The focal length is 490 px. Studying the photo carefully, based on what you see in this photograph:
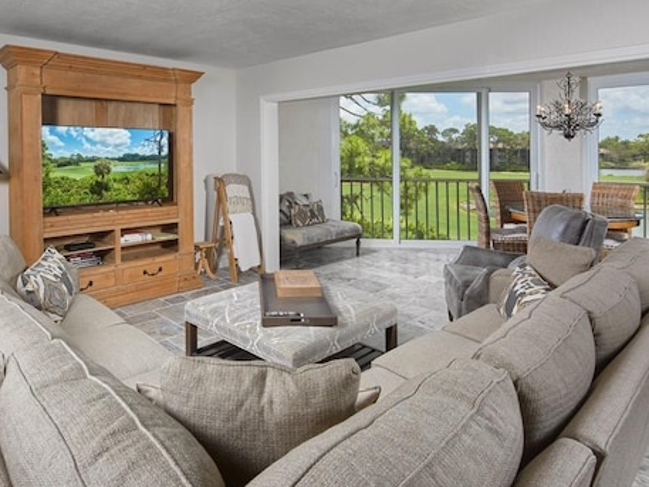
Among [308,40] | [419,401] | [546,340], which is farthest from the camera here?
[308,40]

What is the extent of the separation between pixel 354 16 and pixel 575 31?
4.96 ft

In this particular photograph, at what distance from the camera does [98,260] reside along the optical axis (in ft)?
14.1

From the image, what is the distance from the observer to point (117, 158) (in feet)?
14.6

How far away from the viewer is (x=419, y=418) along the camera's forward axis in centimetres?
86

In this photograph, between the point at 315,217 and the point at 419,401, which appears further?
the point at 315,217

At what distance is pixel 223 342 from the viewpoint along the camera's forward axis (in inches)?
119

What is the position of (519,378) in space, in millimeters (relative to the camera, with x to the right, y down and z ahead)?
(414, 289, 1099)

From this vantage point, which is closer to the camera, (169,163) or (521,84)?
(169,163)

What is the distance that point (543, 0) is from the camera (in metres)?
3.44

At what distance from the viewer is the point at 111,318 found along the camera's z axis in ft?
8.41

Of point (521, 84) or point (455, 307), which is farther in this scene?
point (521, 84)

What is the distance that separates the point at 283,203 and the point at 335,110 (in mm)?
1898

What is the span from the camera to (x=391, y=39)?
4266 mm

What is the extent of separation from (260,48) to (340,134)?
120 inches

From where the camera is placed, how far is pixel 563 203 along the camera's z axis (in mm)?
4949

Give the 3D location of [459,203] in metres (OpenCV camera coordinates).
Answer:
(2.04, -0.62, 7.67)

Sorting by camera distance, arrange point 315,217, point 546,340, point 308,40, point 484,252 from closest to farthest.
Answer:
point 546,340, point 484,252, point 308,40, point 315,217

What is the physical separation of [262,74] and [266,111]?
405 mm

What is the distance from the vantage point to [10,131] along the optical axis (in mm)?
3828

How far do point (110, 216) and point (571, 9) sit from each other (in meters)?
3.90

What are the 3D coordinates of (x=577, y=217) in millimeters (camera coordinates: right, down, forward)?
(1480, -154, 3017)

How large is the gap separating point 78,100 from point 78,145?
48cm
